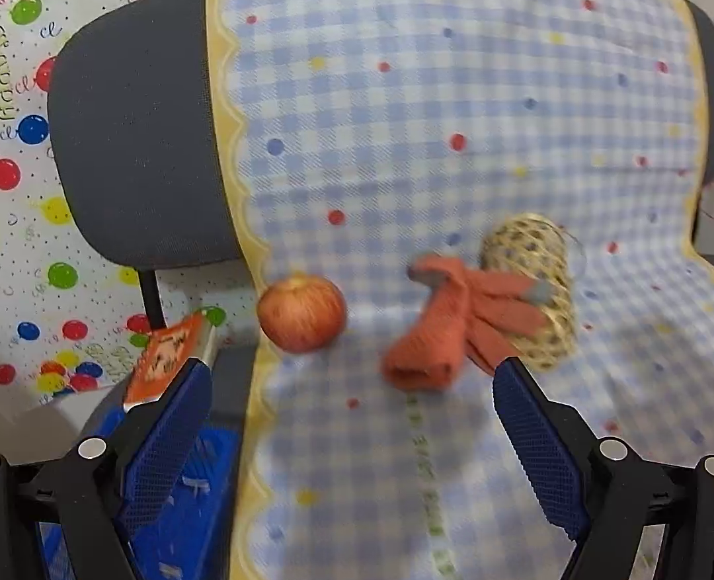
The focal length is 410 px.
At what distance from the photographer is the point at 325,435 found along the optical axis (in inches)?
12.13

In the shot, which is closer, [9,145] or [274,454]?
[274,454]

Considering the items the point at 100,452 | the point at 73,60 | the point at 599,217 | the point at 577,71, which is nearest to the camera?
the point at 100,452

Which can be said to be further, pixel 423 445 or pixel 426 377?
pixel 426 377

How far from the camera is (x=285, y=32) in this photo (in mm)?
294

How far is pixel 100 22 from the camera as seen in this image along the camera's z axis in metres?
0.28

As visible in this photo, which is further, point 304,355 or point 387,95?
point 304,355

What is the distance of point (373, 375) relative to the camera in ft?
1.15

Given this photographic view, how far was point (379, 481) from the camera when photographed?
0.880 ft

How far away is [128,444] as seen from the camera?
73 millimetres

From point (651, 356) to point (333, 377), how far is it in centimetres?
30.4

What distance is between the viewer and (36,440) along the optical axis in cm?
56.6

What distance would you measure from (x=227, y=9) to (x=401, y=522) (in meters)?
0.43

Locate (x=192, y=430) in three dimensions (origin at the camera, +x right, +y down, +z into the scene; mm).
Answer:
(-42, 37, 95)

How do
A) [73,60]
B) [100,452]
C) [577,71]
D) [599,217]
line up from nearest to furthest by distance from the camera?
[100,452] < [73,60] < [577,71] < [599,217]

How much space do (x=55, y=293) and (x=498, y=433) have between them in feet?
1.87

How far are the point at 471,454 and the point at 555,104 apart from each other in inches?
12.86

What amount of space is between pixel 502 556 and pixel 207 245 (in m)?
0.36

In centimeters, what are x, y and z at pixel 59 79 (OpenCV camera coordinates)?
(-29.5, -20.0, 28.2)

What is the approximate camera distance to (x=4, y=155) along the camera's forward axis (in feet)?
1.11

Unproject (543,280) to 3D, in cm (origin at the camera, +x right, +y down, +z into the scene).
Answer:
(14.3, -0.6, 29.2)

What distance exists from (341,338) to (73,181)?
313 mm

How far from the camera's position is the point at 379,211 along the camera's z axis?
36.6 centimetres
